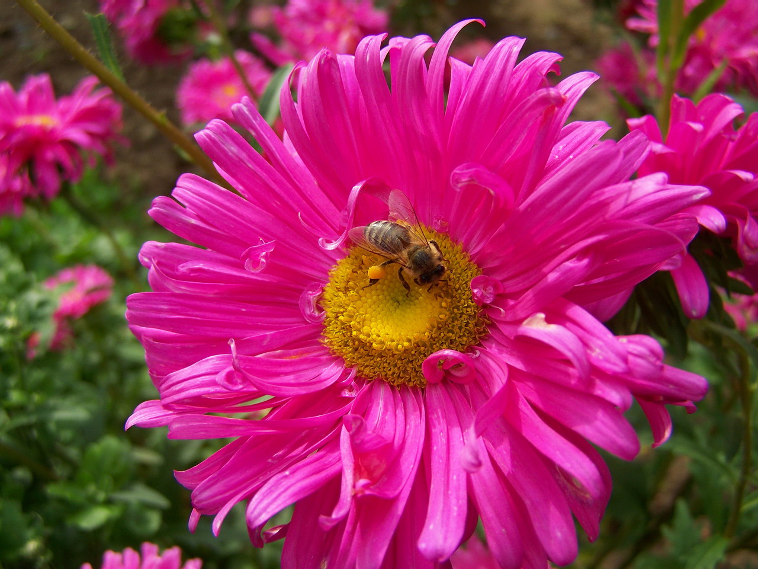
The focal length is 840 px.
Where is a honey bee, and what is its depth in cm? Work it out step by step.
Pixel: (402, 245)
Edges: (379, 221), (436, 284)
Size in the image = √((436 − 379)² + (284 − 221)²) = 85 px
True size ≈ 1.3 cm
Distance = focal length × true size ÷ size in the image = 840 × 1.3 ÷ 85 = 12.8 cm
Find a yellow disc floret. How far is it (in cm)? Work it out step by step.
Pixel: (400, 314)
Edges: (325, 326), (474, 302)
Size in the image = √((474 − 325)² + (326 − 302)²) = 151 px
True size ≈ 2.4 cm
Distance = focal length × true size ÷ size in the image = 840 × 2.4 ÷ 151 = 13.4 cm
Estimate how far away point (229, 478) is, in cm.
11.7
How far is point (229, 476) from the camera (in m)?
0.12
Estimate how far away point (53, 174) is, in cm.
19.6
